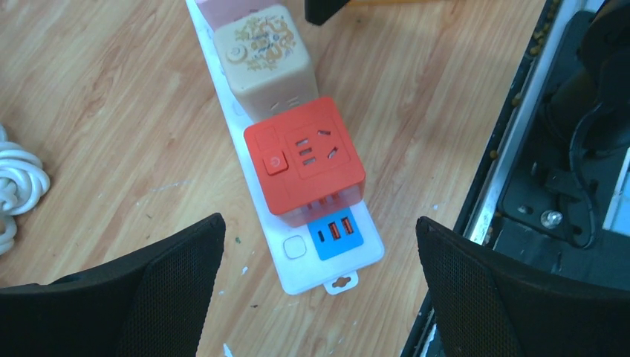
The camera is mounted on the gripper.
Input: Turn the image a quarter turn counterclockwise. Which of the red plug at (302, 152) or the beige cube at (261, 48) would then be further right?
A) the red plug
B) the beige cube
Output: A) the red plug
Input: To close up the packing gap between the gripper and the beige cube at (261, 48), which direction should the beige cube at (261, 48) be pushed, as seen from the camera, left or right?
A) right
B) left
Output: A) right
